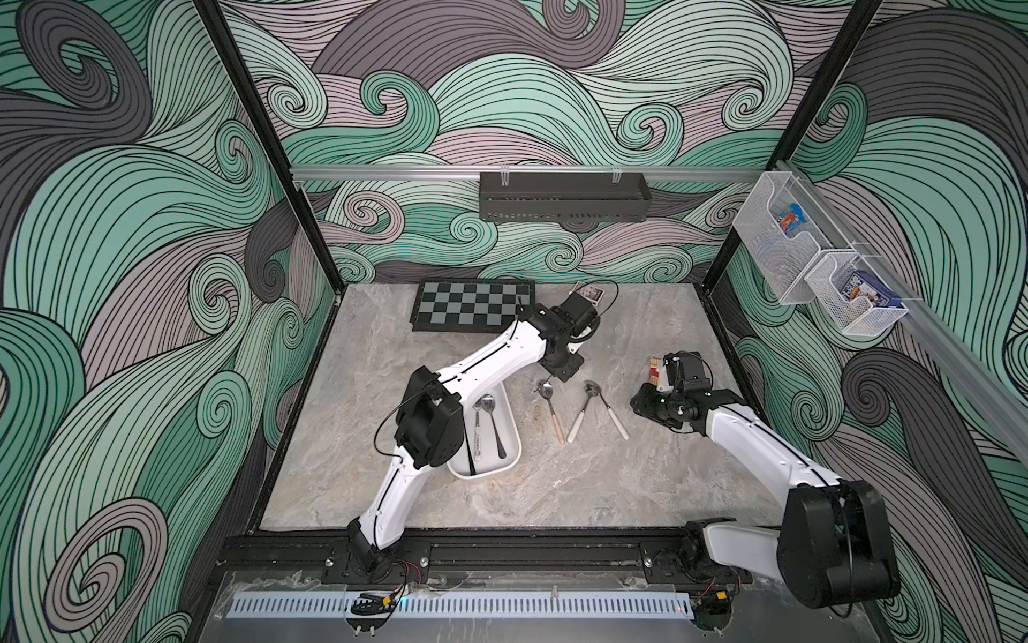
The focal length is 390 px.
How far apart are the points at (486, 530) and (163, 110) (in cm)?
96.2
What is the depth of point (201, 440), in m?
0.716
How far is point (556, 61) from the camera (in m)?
0.802
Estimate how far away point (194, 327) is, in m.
0.701
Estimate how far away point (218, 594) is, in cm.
71.8
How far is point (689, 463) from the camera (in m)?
0.879
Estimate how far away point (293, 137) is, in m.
0.922
